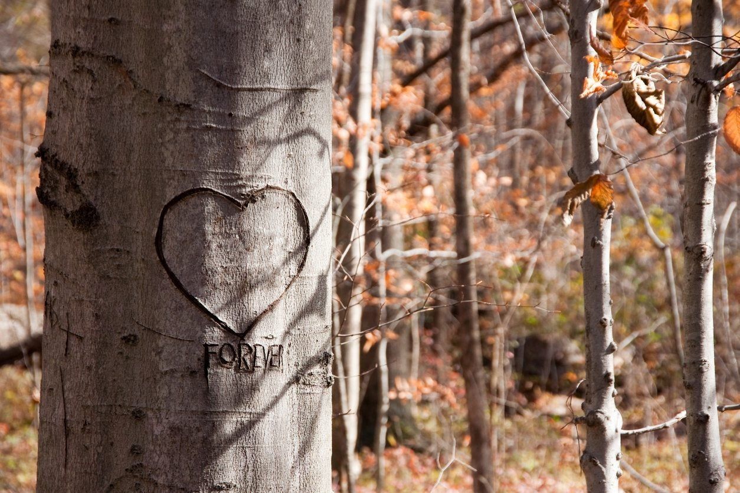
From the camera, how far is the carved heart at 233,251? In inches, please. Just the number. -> 40
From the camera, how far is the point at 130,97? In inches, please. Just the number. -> 40
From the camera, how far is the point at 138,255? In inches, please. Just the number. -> 40
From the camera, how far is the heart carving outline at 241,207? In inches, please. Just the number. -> 40
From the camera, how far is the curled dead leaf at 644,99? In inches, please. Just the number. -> 49
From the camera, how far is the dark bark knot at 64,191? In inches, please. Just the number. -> 41
